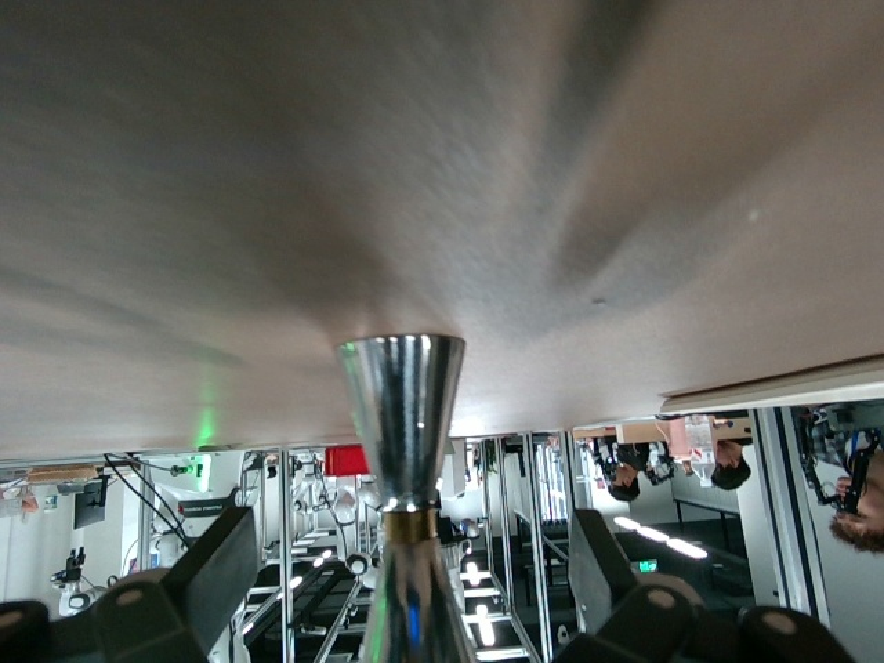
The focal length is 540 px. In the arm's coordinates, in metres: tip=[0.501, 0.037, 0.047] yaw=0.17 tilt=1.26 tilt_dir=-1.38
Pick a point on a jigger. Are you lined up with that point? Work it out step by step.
Jigger: pixel (401, 376)
Spot straight below the gripper: (399, 354)
Error right in the image ≈ 0.002 m
Error up in the image ≈ 0.025 m (measured parallel to the ground, though from here the point appears below the landing spot)
Image right, in the arm's axes = (cos(yaw), sin(yaw)) = (cos(0.17), sin(0.17)) = (0.986, 0.169)
Image up, in the arm's axes = (-sin(yaw), cos(yaw)) = (-0.169, 0.986)
Move = error right × image right + error up × image up = 0.002 × (0.986, 0.169) + 0.025 × (-0.169, 0.986) = (-0.002, 0.025) m
Target = tip + move = (0.501, 0.037) + (-0.002, 0.025) = (0.499, 0.062) m
Length of the move = √((-0.002)² + 0.025²) = 0.025 m
Lined up (within 0.02 m)? 0.025 ≥ 0.02, so no
